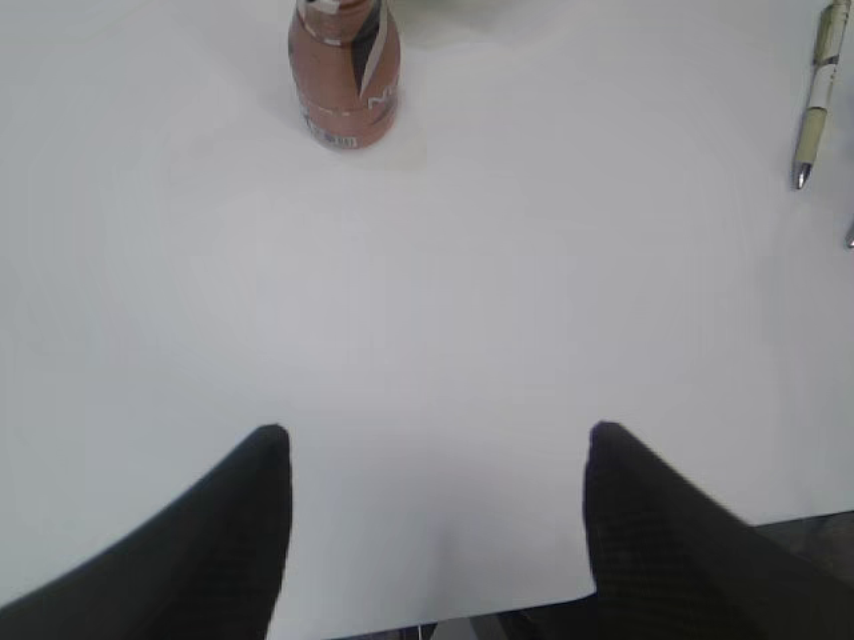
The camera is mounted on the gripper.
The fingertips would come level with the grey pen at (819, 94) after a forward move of 35 centimetres.
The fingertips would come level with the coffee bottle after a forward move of 22 centimetres.
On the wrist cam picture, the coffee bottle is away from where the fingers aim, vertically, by 7 centimetres up.
